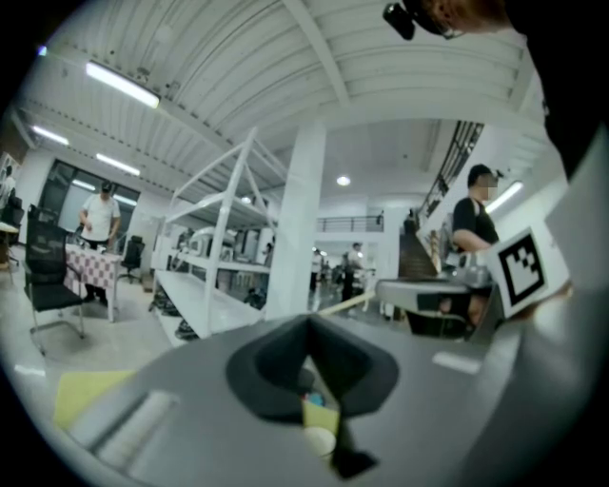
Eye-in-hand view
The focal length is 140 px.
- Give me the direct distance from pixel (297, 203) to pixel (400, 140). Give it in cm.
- about 545.9 centimetres
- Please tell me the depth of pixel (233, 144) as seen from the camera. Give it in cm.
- about 194.0 centimetres
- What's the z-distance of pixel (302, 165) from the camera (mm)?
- about 1131 millimetres
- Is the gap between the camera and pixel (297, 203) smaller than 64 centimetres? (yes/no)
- no
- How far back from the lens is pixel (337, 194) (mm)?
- about 6921 millimetres
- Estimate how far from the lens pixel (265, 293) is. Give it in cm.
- about 159.7 centimetres
